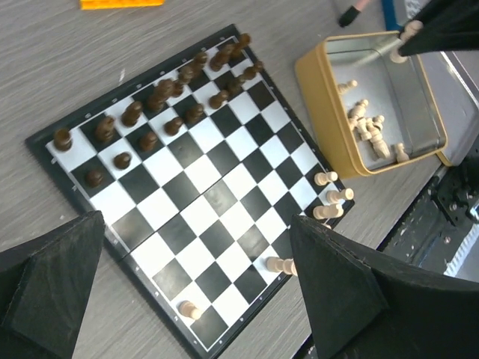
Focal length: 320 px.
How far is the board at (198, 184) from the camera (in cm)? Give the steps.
True span ≈ 28.1 cm
Opposite edges: (128, 81), (274, 293)
Apparent span = √((274 - 128)² + (293 - 81)²) = 257 px
Depth = focal length × true span / apparent span = 320 × 28.1 / 257 = 35.0 cm
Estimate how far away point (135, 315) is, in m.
0.319
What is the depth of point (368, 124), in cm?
46.7
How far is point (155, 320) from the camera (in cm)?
32.5
